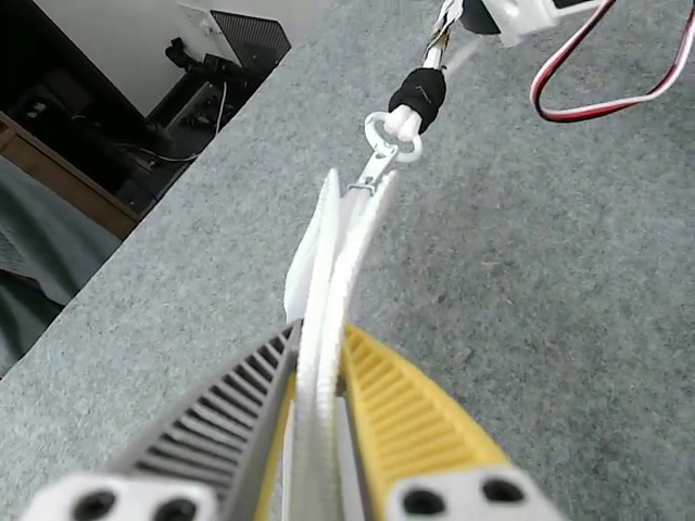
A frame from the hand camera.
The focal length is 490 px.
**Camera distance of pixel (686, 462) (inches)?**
11.3 inches

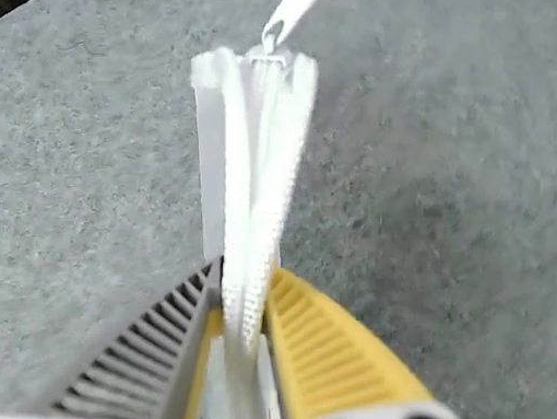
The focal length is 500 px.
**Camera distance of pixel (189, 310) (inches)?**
4.4 inches

